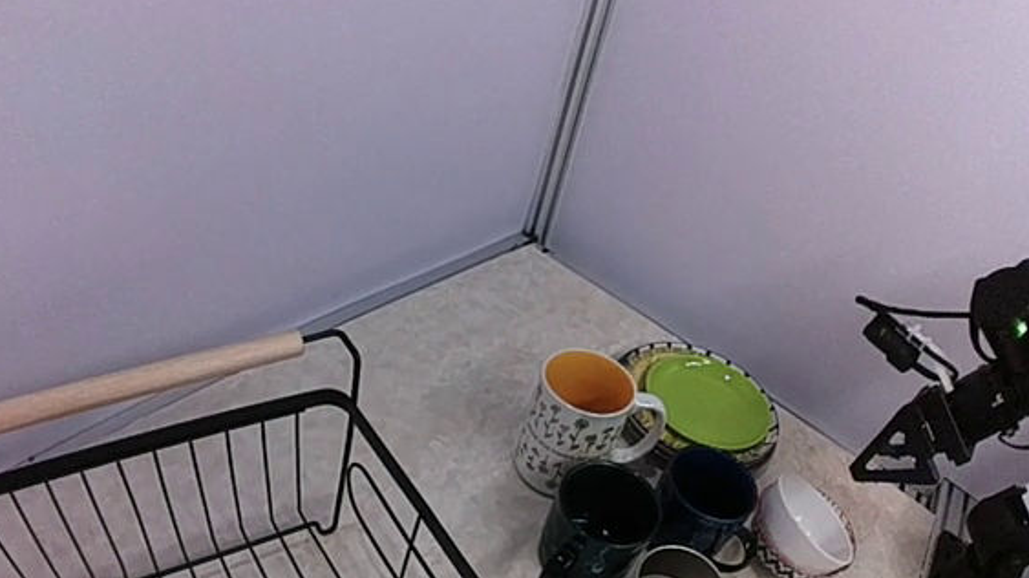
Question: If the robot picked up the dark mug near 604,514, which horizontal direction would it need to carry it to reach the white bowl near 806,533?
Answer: right

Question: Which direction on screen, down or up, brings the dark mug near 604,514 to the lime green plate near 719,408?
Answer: up

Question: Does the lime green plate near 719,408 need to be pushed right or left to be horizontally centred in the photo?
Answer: left

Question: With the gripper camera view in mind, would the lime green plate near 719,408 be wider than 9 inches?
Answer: no

